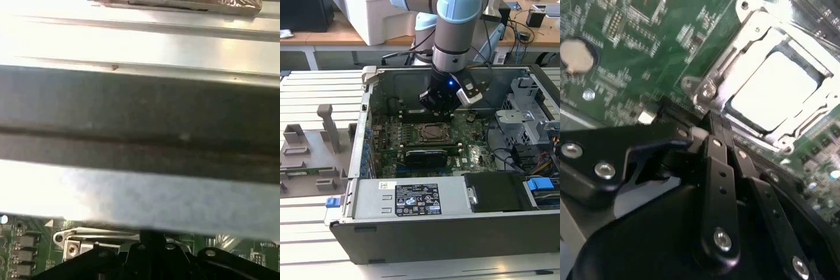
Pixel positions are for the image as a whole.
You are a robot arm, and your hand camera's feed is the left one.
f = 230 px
Checking: how far is the spot at (73, 36) from my camera right now? Give it in inches. Roughly is fine.
8

Checking: how far is the spot at (111, 52) from my camera right now? Give it in inches. Roughly is fine.
8

Checking: how far is the spot at (29, 246) from my camera right now? Give it in inches. Roughly is fine.
7

Checking: how far is the spot at (15, 52) from my camera right now? Give it in inches. Roughly is fine.
9

Checking: how far is the spot at (263, 66) from my camera right now? Give it in inches. Roughly is fine.
8

